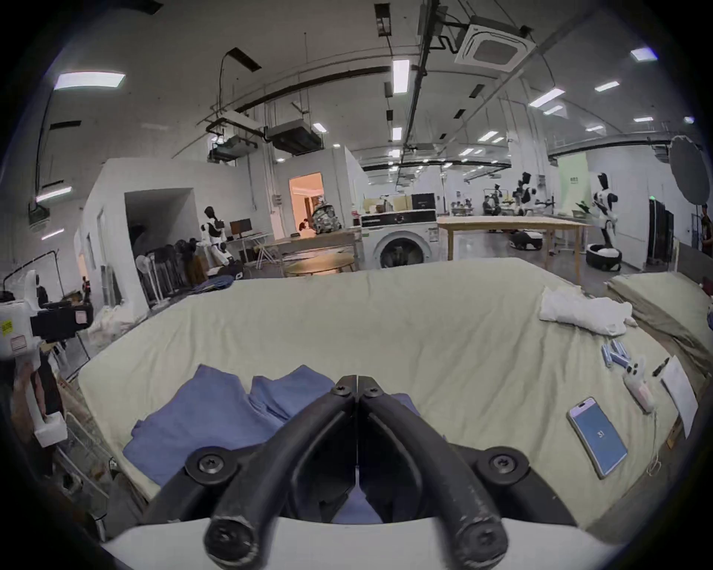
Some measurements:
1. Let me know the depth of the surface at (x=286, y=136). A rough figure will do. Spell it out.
Fifteen feet
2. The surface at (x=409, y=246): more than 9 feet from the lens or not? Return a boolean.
False
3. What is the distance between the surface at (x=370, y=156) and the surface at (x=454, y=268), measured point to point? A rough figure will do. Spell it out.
Twenty-eight feet
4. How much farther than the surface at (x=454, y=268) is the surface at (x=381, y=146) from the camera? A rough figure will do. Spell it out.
Twenty-one feet
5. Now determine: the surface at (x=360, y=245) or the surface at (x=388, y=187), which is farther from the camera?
The surface at (x=388, y=187)
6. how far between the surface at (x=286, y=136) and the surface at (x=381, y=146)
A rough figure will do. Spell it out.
Fourteen feet
